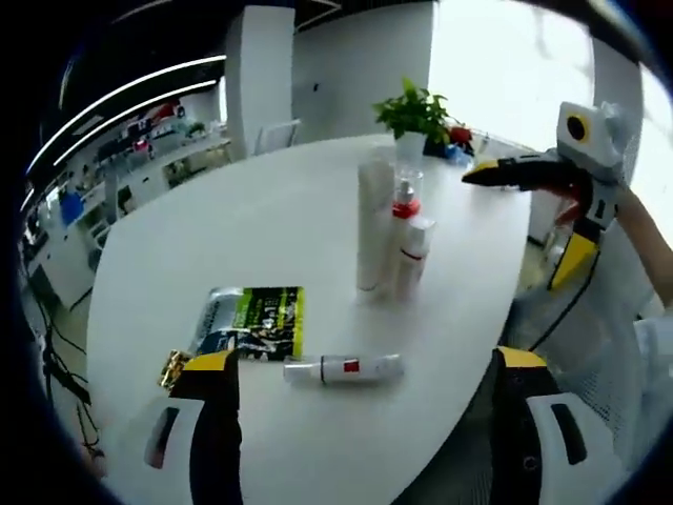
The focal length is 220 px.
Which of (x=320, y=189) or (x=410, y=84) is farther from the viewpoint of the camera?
(x=410, y=84)

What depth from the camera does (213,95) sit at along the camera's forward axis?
3.011 metres

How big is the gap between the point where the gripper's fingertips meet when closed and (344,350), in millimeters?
137

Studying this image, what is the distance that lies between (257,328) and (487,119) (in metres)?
2.513

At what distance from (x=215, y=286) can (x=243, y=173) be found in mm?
636

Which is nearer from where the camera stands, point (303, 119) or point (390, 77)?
point (390, 77)

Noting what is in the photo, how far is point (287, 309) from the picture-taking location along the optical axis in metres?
0.287

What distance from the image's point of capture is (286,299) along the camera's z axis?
301 mm

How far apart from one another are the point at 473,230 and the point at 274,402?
19.70 inches

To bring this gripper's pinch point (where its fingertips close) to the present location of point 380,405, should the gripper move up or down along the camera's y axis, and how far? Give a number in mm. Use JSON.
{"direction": "down", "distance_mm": 103}

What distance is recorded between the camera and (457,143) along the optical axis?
105.3cm

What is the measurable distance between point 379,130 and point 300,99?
4.617ft

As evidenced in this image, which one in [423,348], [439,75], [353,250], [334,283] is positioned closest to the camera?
[423,348]

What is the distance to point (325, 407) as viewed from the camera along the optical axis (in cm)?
19.2

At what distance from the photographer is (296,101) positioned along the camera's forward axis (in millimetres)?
2706

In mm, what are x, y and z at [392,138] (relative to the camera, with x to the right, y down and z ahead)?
(241, -838, 1388)

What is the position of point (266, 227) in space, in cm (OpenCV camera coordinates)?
(-19.5, -6.5, 44.3)

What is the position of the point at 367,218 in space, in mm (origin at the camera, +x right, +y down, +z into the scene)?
(9, -38, 211)

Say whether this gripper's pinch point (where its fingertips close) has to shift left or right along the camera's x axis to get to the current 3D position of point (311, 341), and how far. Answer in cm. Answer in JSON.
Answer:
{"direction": "left", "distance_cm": 5.4}

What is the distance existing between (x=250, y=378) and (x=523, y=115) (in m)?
2.597

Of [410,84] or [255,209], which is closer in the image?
[255,209]

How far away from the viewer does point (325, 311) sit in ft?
0.948

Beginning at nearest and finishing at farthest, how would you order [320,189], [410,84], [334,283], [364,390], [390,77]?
[364,390] → [334,283] → [320,189] → [410,84] → [390,77]

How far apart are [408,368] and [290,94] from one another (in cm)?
317.2

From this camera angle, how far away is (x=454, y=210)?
1.773ft

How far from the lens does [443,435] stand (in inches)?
6.45

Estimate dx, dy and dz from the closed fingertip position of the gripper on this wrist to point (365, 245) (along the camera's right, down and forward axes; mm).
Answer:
(10, -64, 110)
